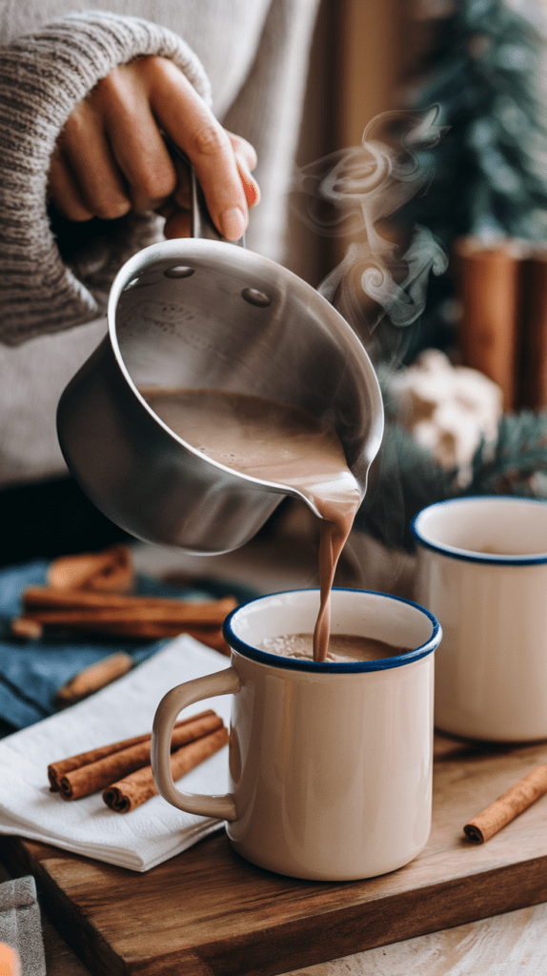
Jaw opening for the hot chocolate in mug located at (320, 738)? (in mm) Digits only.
99
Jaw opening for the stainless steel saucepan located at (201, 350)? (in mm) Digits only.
119
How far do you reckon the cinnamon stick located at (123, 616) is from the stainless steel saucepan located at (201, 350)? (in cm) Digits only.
21.9
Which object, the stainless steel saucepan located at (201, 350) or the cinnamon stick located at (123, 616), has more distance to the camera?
cinnamon stick
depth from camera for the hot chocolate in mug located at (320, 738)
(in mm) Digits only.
513
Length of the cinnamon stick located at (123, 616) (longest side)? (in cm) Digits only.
10.9
